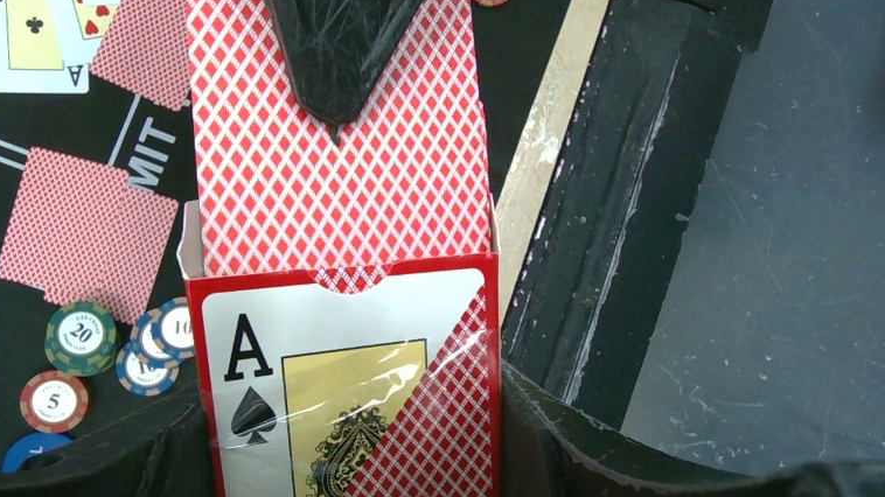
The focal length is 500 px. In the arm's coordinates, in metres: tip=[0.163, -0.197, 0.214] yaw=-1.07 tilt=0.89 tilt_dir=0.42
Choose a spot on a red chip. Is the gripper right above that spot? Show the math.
Red chip: pixel (54, 393)
Going straight down, the gripper lands at: (370, 360)
Offset right in the image: about -0.189 m
Offset up in the image: about -0.043 m
Image right, in the arm's axes = (cos(yaw), sin(yaw)) = (cos(-1.07), sin(-1.07)) = (0.480, -0.877)
Image up, in the arm's axes = (-sin(yaw), cos(yaw)) = (0.877, 0.480)
Move = offset right * image right + offset up * image up = -0.189 * (0.480, -0.877) + (-0.043) * (0.877, 0.480) = (-0.128, 0.145) m
Goal = tip + move = (0.163, -0.197) + (-0.128, 0.145) = (0.035, -0.052) m
Length of the move = sqrt((-0.128)^2 + 0.145^2) = 0.193 m
Lined up (within 0.02 m)? 0.193 >= 0.02, so no
